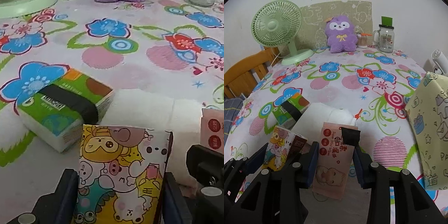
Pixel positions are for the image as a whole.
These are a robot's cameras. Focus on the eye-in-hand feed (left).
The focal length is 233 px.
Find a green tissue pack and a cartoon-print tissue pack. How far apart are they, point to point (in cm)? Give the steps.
Green tissue pack: pixel (65, 112), depth ≈ 18.2 cm
Cartoon-print tissue pack: pixel (120, 192), depth ≈ 10.5 cm
Offset across the image ≈ 5.7 cm
Depth offset = 18.2 − 10.5 = 7.7 cm
Straight-line distance = √(offset across the image² + depth offset²) = √(5.7² + 7.7²) = 9.6 cm
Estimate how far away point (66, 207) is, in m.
0.091
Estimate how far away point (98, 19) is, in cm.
38.0
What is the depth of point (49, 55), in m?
0.291
